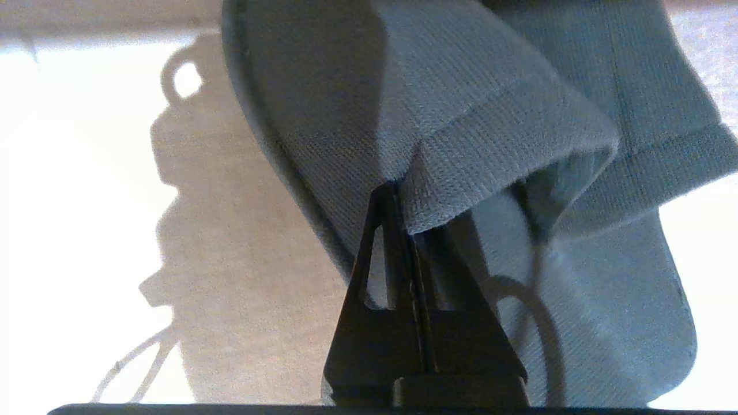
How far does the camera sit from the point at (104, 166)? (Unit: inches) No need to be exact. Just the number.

6

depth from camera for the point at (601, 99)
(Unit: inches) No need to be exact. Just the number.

6

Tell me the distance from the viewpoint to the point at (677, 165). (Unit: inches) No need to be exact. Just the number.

6

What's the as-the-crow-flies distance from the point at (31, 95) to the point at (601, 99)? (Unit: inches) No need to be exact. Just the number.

9

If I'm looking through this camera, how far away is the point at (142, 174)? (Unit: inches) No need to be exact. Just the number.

6

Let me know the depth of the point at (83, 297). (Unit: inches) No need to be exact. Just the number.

6

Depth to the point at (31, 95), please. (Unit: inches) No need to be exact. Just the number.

6

